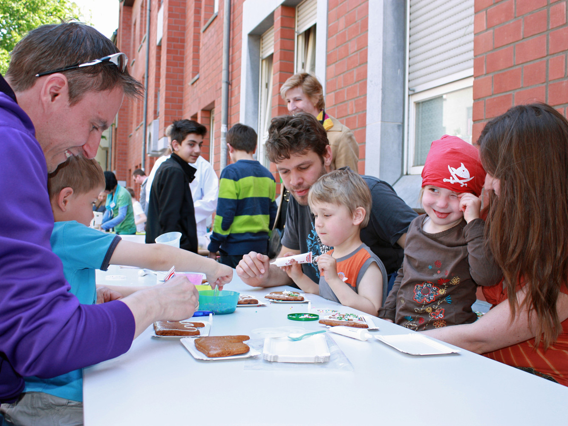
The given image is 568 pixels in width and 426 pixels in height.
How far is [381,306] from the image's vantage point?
196cm

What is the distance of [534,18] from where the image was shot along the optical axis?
2.24 meters

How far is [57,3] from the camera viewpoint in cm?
1881

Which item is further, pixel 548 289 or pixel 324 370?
pixel 548 289

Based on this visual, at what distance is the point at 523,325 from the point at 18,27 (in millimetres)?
20659

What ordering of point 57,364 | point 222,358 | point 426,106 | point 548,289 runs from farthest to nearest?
point 426,106 → point 548,289 → point 222,358 → point 57,364

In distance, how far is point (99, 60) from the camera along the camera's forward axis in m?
1.15

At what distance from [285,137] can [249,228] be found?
1.84 metres

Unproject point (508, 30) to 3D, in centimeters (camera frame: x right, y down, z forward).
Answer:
(114, -93, 239)

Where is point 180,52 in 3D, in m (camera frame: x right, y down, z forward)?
(-2.43, -3.79, 11.13)

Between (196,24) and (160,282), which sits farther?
(196,24)

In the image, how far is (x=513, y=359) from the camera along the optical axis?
4.96ft

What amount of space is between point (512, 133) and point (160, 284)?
3.83ft

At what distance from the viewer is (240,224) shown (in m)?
4.04

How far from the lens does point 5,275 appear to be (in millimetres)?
822

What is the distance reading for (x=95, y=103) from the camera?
1202mm

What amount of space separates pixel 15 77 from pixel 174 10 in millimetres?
10961

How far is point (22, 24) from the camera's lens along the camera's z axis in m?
17.5

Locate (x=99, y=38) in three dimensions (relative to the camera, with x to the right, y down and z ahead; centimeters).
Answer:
(-47, -44, 120)

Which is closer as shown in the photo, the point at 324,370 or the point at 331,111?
the point at 324,370

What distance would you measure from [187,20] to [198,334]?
425 inches

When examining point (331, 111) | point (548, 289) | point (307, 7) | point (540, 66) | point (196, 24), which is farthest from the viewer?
point (196, 24)

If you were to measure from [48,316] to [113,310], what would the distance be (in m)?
0.18
